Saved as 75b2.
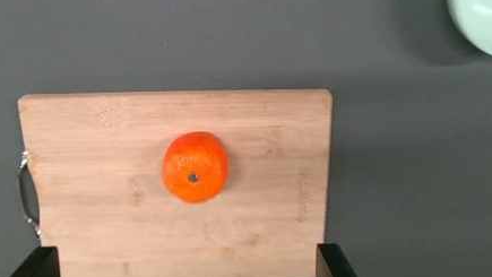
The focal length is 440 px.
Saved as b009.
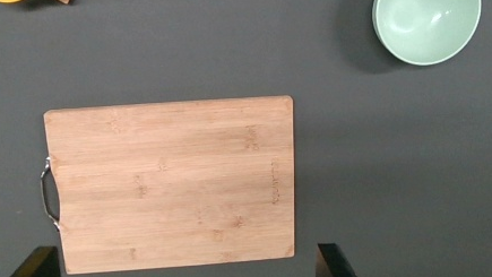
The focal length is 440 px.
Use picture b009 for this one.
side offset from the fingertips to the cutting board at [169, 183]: Left by 2 inches
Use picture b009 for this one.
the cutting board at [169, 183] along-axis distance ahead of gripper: 17 inches
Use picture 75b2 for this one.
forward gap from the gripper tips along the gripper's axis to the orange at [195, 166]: 10 inches
